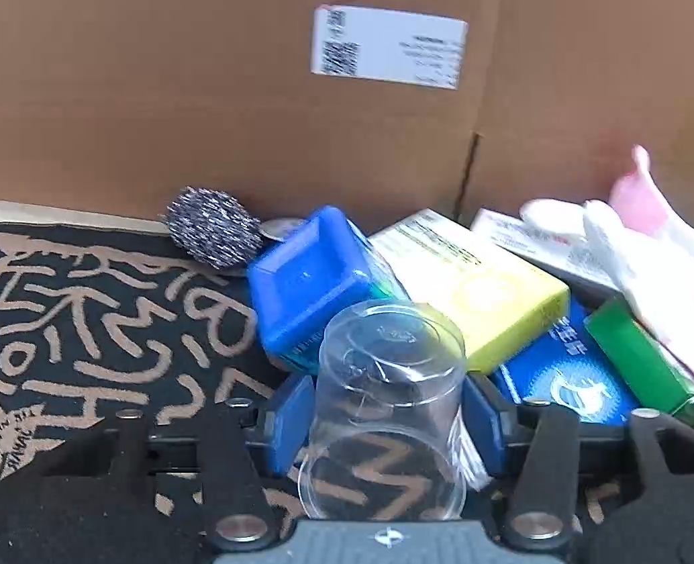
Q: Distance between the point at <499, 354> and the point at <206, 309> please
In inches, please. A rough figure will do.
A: I'd say 6 inches.
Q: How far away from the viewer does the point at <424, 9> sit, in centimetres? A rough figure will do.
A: I'd estimate 22 centimetres.
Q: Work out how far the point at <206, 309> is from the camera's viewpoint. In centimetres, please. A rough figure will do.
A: Its depth is about 25 centimetres.
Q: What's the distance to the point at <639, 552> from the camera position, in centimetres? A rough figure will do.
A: I'd say 5 centimetres.
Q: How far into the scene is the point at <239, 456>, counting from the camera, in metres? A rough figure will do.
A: Estimated at 0.08 metres.
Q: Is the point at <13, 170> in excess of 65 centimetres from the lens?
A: no
